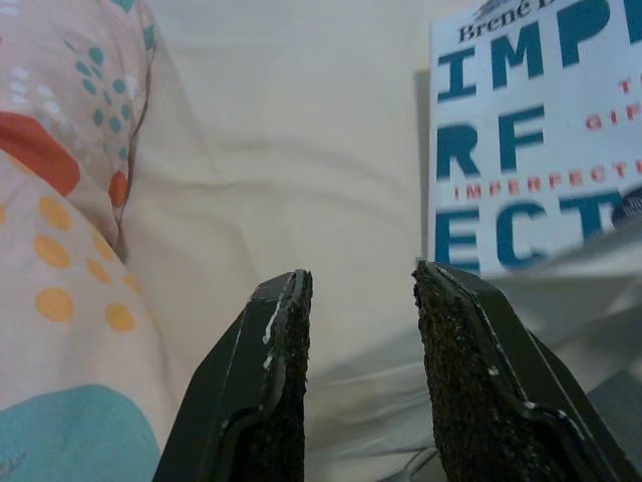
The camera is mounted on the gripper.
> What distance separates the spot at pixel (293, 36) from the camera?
40.2 cm
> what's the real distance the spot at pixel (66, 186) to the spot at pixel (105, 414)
14.1 cm
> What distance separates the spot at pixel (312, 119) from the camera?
32.6 cm
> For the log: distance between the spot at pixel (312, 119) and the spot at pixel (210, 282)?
15.2 cm
